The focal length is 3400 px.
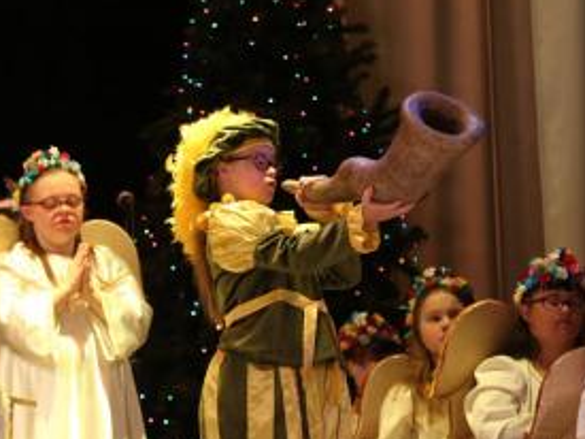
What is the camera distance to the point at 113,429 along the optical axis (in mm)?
10056

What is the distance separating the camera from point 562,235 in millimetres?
12968

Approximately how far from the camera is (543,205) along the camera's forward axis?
523 inches

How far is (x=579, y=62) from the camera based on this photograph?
42.9 ft

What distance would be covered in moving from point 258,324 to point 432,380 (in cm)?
140

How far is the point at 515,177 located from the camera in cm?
1393

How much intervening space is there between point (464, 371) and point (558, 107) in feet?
10.5

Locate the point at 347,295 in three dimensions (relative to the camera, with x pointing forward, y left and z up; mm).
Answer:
(12039, -196, -267)

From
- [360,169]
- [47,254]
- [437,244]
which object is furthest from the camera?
[437,244]

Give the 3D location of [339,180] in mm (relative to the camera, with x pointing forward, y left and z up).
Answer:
(8611, -118, 99)

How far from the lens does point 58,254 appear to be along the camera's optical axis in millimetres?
10073

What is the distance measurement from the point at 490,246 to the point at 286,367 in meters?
4.80

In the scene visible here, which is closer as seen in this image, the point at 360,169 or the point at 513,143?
the point at 360,169

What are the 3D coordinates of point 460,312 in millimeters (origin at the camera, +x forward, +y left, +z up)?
(10351, -511, -281)

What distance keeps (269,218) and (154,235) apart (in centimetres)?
310

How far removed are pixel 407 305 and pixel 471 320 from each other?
1.72 meters

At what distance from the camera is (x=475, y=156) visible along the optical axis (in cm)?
1373

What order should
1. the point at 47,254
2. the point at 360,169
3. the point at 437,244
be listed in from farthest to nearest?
1. the point at 437,244
2. the point at 47,254
3. the point at 360,169

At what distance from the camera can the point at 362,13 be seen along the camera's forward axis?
13974 mm

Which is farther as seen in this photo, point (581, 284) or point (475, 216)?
point (475, 216)

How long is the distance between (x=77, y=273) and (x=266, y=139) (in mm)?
726

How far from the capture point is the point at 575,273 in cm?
1013
